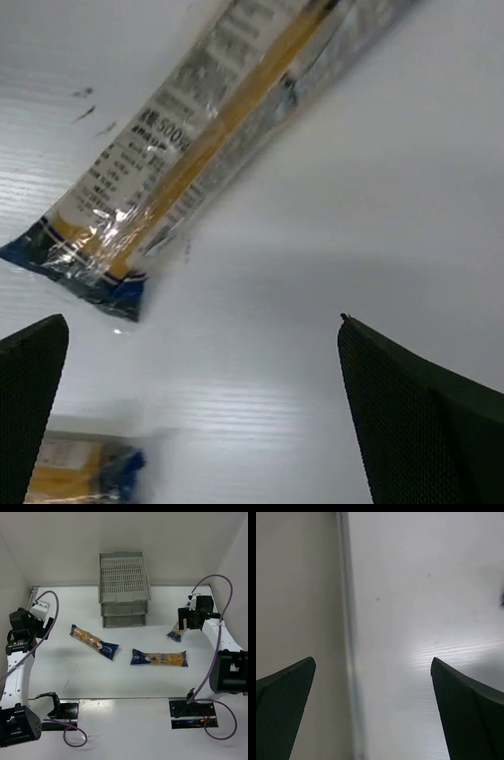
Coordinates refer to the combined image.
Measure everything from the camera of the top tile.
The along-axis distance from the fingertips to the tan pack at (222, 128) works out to 12.4 cm.
